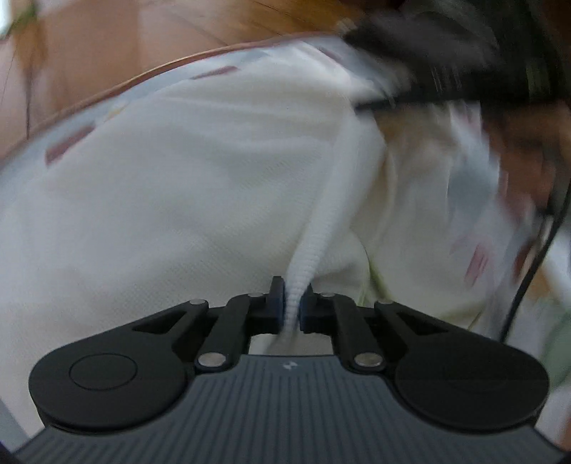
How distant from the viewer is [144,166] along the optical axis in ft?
0.63

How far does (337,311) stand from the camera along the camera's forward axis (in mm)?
93

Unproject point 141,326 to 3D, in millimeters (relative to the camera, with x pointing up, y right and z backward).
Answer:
(-30, -49, -74)

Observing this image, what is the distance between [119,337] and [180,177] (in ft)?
0.51

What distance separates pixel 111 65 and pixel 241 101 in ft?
0.93

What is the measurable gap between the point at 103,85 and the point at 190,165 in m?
0.26

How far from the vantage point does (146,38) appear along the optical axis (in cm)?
35.0

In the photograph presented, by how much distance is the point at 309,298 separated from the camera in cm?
10.9

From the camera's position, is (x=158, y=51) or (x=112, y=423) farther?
(x=158, y=51)

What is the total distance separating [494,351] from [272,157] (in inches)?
8.07

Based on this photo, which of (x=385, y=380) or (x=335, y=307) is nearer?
(x=385, y=380)

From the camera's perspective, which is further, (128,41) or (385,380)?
(128,41)

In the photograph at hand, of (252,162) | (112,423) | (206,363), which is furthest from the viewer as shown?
(252,162)

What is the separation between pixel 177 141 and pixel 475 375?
0.802 ft

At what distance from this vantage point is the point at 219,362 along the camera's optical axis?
61 mm

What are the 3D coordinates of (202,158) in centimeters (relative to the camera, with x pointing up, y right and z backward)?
(6.4, -7.2, -20.6)

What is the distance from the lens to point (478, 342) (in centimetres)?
6.0

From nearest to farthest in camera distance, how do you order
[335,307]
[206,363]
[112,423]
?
[112,423] → [206,363] → [335,307]

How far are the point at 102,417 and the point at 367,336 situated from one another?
0.246 feet

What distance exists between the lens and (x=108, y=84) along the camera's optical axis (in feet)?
0.89

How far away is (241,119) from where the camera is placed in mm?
235

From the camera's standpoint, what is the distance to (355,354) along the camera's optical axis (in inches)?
2.53

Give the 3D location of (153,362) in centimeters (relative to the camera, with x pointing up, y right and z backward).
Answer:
(-3.3, -3.5, -5.6)
